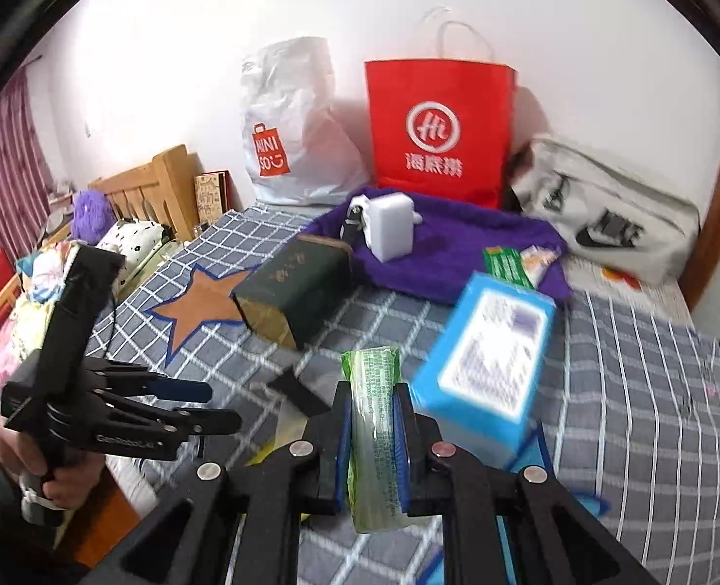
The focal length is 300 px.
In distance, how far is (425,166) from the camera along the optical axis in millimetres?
465

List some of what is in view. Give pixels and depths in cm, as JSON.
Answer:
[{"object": "green tissue pack", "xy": [374, 412], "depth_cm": 10.5}, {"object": "white charger", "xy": [388, 225], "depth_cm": 36.9}, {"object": "red paper bag", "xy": [440, 130], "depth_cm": 41.1}, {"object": "grey pouch", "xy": [605, 213], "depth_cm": 32.5}, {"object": "blue tissue box", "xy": [493, 364], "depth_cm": 20.2}, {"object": "purple fleece cloth", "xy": [454, 247], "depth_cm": 41.6}]

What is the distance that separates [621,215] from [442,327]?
1.119 ft

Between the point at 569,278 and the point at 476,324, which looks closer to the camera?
the point at 476,324

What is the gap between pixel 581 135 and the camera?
1.245ft

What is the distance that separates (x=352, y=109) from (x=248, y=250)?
14.50 inches

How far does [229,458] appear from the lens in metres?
0.214

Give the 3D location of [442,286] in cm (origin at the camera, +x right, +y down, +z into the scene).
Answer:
(8.9, -0.7, 31.6)

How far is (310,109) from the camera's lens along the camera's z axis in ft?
1.366

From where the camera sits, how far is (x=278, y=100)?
0.412 metres

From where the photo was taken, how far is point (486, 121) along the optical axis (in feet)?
1.200

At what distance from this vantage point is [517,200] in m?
0.448

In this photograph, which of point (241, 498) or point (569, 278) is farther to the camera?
point (569, 278)

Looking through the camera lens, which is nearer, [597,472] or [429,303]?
[597,472]

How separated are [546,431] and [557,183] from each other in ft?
1.196

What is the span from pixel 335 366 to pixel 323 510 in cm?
22.4

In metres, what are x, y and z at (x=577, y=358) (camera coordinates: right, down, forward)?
(0.228, 0.066, 0.249)

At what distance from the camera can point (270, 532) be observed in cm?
4.4
